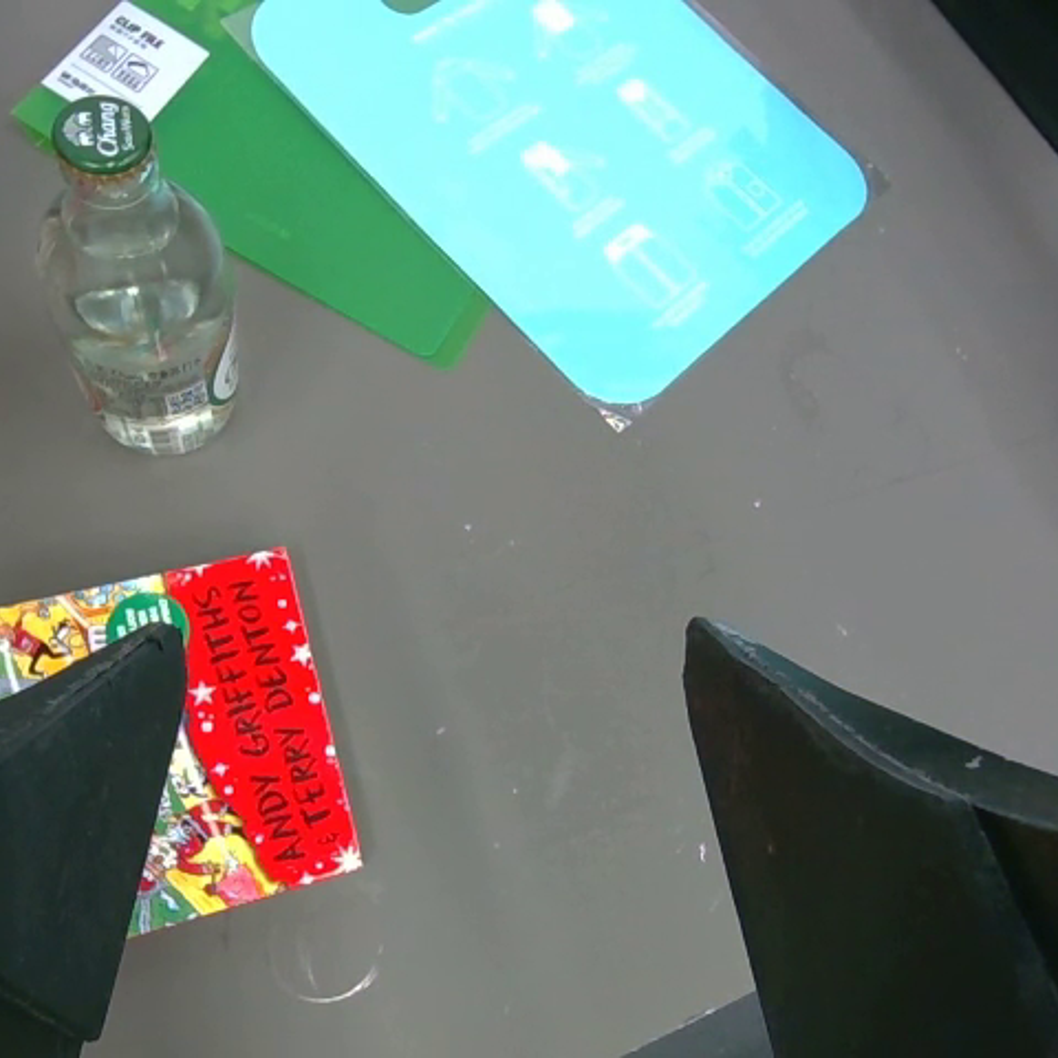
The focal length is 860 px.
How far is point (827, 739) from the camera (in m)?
0.09
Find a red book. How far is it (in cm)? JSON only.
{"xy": [254, 825], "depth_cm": 32.3}
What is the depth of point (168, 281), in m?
0.28
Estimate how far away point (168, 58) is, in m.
0.44
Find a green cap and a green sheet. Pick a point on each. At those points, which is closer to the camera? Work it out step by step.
Green cap: at (102, 133), depth ≈ 23.7 cm
Green sheet: at (294, 208), depth ≈ 43.5 cm
Compare the depths: 23.7 < 43.5
Closer: green cap
